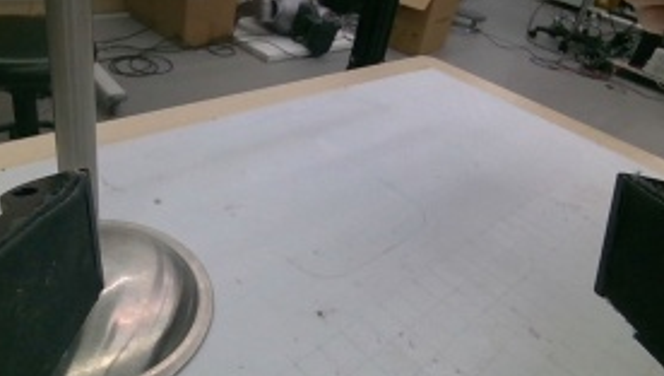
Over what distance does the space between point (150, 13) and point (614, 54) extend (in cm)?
292.3

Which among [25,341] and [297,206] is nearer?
[25,341]

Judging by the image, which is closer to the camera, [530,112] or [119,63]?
[530,112]

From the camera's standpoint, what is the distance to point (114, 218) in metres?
0.371

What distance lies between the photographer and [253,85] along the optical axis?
2119mm

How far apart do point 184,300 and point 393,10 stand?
1457 mm

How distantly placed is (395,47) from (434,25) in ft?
0.785

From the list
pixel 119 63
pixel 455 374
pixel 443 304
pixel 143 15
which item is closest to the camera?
pixel 455 374

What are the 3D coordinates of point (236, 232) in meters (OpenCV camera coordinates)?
(-0.072, 0.033, 0.388)

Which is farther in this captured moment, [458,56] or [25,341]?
[458,56]

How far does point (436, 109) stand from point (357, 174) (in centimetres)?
23.2

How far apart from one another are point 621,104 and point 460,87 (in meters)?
2.598

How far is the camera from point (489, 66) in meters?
3.095

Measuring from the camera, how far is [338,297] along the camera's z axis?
1.160 ft

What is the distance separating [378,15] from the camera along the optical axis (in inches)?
62.52

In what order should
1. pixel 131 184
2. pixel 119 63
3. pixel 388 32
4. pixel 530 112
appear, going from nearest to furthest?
1. pixel 131 184
2. pixel 530 112
3. pixel 388 32
4. pixel 119 63

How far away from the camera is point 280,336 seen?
1.032 ft

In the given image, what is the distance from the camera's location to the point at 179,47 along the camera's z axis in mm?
2320

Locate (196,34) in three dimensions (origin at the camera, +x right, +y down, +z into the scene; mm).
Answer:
(-625, -701, 2317)

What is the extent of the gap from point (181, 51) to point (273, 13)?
1.798 feet

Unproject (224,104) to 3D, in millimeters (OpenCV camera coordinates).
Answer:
(-119, -92, 566)

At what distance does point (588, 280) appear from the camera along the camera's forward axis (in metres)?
0.430

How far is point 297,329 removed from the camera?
0.322 m
